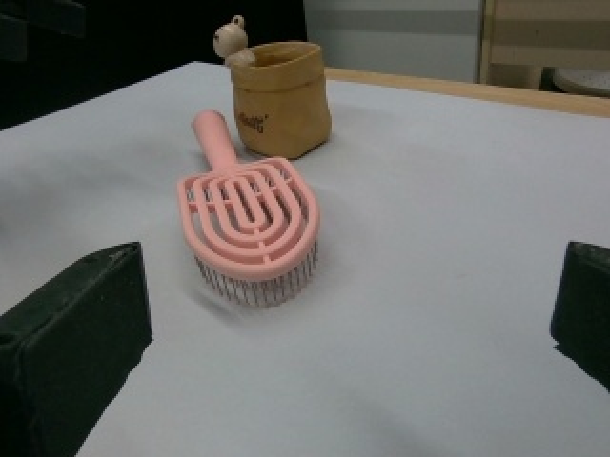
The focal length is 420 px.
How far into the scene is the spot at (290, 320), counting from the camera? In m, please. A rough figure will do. 0.20
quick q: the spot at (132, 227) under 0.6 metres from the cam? yep
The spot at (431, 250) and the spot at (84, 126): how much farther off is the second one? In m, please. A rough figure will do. 0.28
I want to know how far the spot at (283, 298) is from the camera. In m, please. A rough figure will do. 0.22
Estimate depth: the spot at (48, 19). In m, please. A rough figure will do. 0.32
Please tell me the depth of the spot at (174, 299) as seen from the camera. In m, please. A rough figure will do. 0.23
